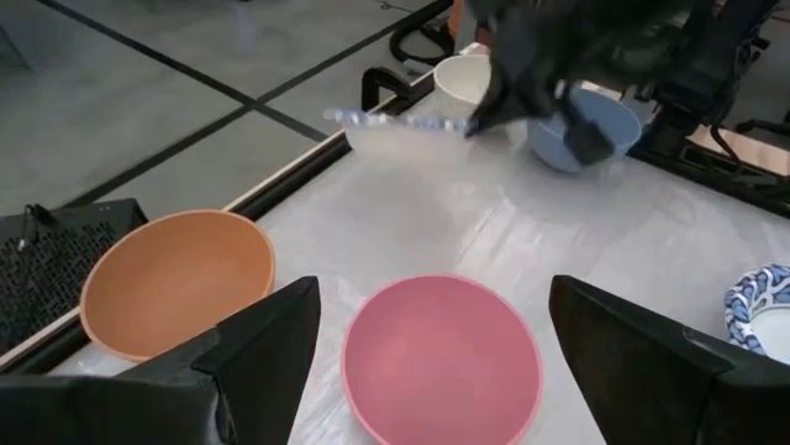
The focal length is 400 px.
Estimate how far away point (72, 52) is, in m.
2.11
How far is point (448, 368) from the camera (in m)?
0.35
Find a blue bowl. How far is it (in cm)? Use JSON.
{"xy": [619, 122], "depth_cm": 55.9}
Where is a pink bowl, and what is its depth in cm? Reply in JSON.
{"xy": [442, 377], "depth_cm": 34.3}
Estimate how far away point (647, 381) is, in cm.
7.0
